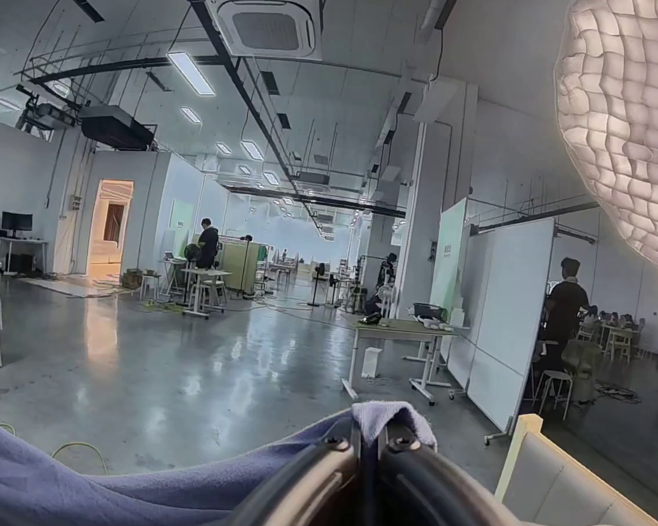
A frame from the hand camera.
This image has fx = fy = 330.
The range from the camera to the spot at x=105, y=352 is 10 ft.
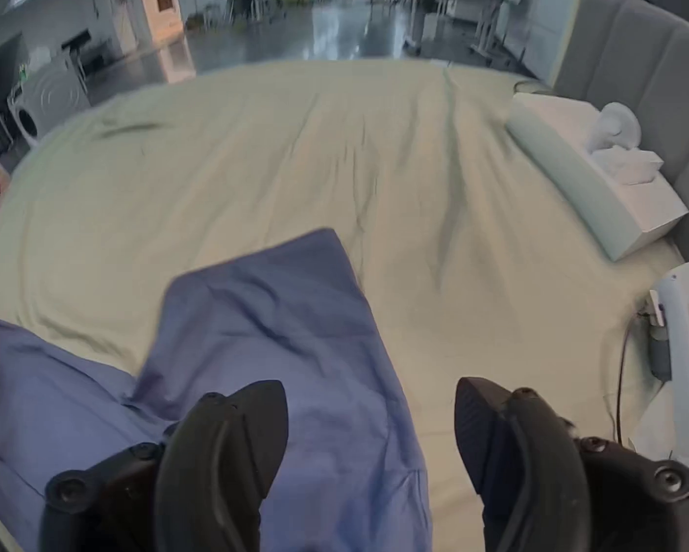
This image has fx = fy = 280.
The range from the camera to the spot at x=481, y=168 is 1 ft.
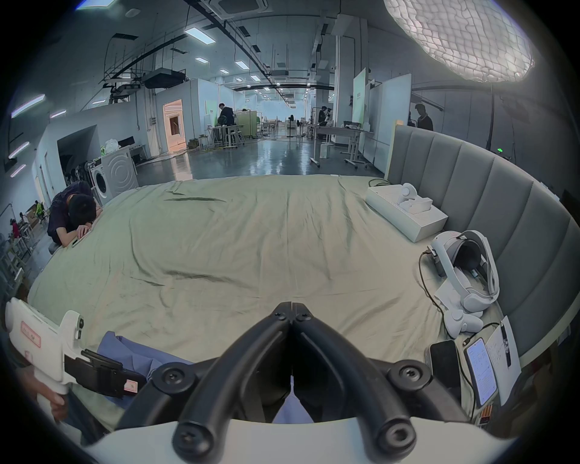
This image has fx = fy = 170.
The range from the camera to the spot at x=367, y=98 is 9 ft.
